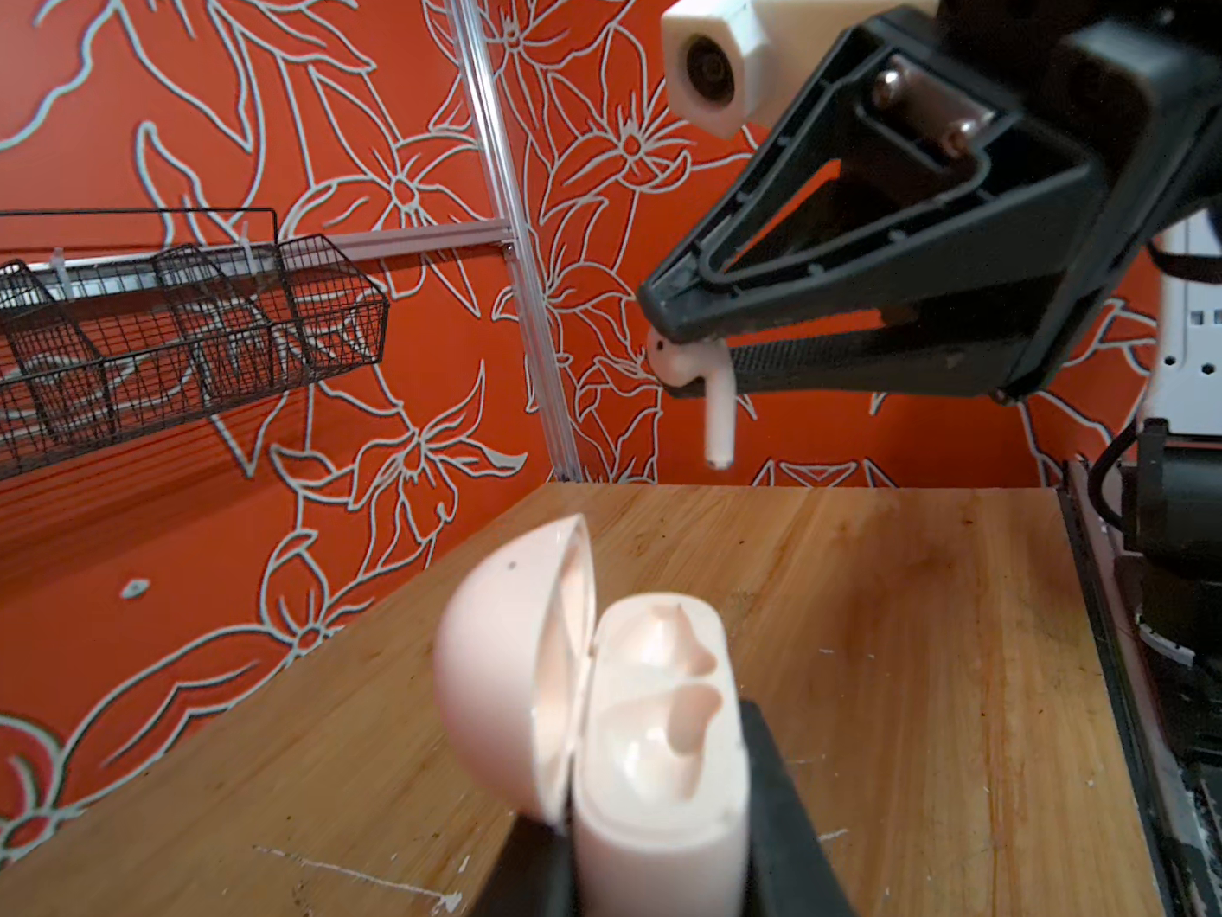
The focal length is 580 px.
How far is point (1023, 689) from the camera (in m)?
0.388
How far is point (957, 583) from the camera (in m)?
0.507
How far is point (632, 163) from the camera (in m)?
0.839
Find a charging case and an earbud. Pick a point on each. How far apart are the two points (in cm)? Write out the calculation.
Charging case: pixel (598, 715), depth ~ 7.2 cm
Earbud: pixel (689, 362), depth ~ 13.3 cm
Gap across the image ~ 4.8 cm
Depth gap = 13.3 - 7.2 = 6.1 cm
Straight-line distance = sqrt(gap across the image**2 + depth gap**2) = sqrt(4.8**2 + 6.1**2) = 7.8 cm
